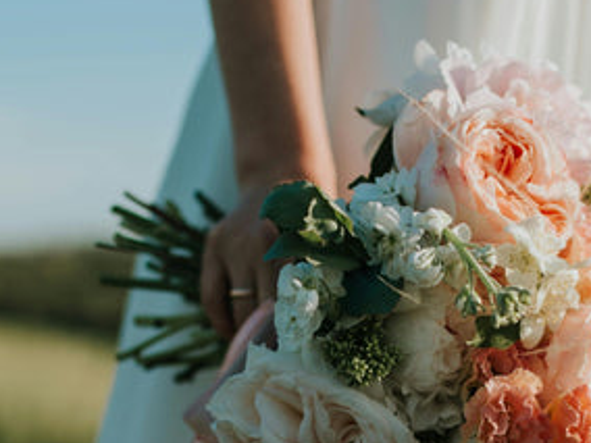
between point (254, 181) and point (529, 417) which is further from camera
point (254, 181)
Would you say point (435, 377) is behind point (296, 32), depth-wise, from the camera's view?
No
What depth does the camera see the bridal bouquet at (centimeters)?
73.6
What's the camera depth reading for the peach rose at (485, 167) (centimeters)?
73.6
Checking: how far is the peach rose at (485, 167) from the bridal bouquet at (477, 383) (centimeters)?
11.1
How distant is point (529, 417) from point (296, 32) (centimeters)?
28.9
